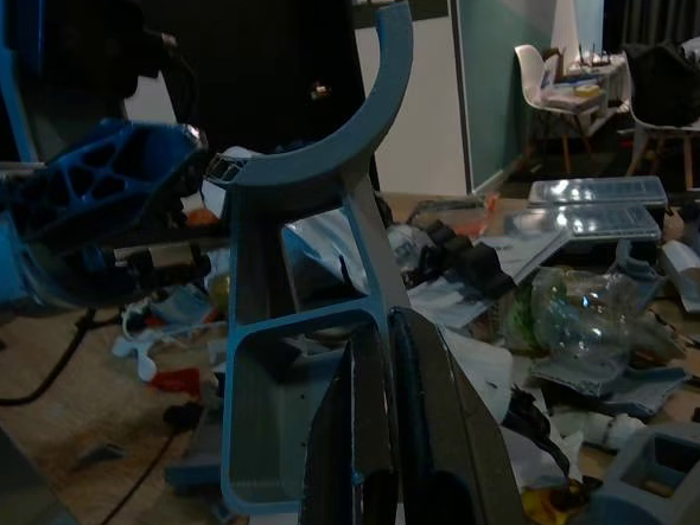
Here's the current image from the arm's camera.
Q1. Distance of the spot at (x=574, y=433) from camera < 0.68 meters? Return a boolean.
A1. True

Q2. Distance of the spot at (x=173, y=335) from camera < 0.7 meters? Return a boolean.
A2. True

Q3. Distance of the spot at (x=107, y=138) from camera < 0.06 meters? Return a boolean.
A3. False

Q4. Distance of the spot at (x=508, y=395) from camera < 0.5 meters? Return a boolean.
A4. True

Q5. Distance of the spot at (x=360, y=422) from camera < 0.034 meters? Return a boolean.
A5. False

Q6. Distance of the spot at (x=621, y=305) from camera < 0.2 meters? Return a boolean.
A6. False

